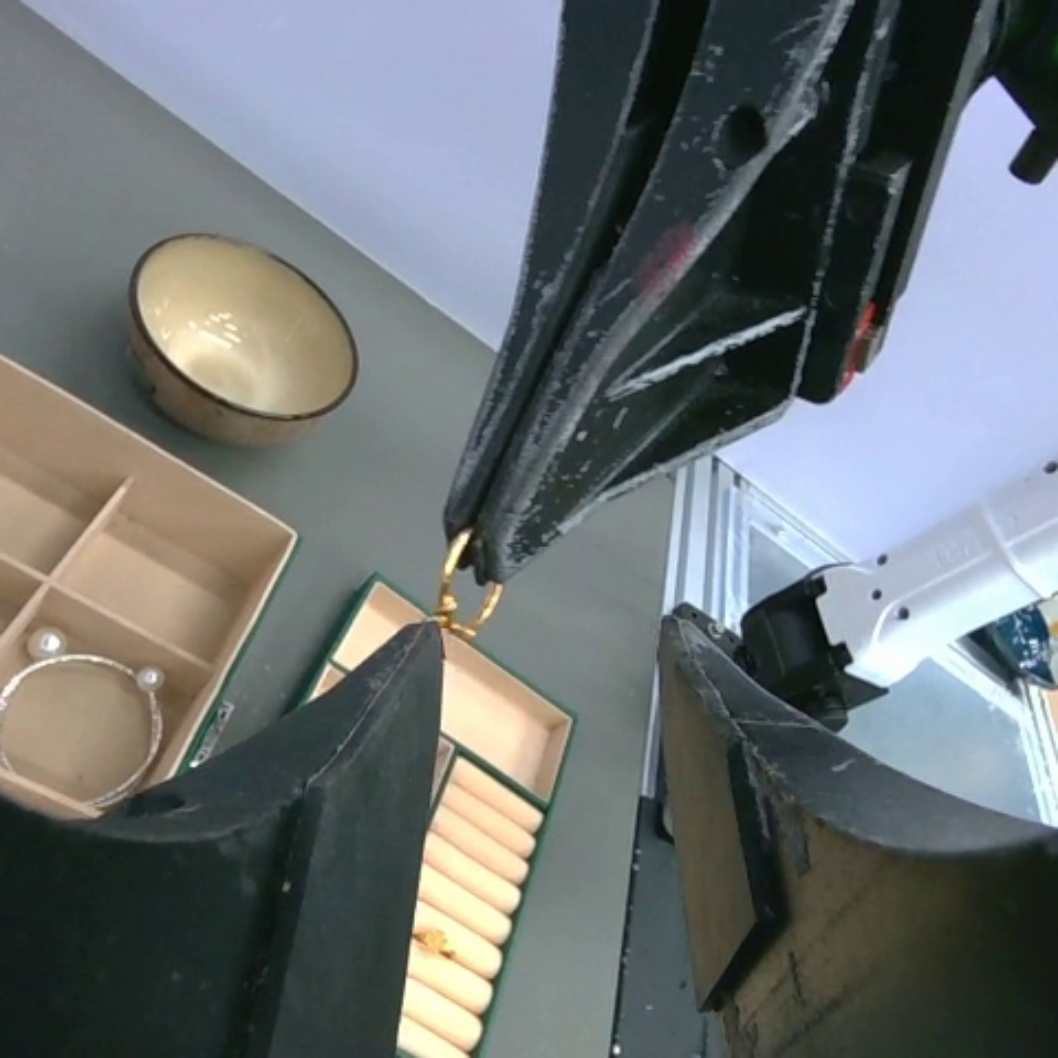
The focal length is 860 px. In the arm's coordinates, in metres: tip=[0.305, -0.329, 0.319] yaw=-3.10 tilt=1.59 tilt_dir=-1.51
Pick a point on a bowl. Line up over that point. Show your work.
Bowl: pixel (247, 353)
Going straight down, the gripper lands at: (130, 990)
Gap right in the image ≈ -0.046 m (measured parallel to the ground, though from here the point appears right of the landing spot)
Gap up in the image ≈ 0.347 m
Image right, in the arm's axes = (cos(yaw), sin(yaw)) = (cos(-3.10), sin(-3.10)) = (-0.999, -0.042)
Image up, in the arm's axes = (-sin(yaw), cos(yaw)) = (0.042, -0.999)
Move = gap right * image right + gap up * image up = -0.046 * (-0.999, -0.042) + 0.347 * (0.042, -0.999) = (0.061, -0.345) m
Goal = tip + move = (0.305, -0.329) + (0.061, -0.345) = (0.366, -0.674) m
Distance to move = sqrt(0.061^2 + (-0.345)^2) = 0.350 m
Lined up to begin with (within 0.02 m)? 0.350 >= 0.02, so no
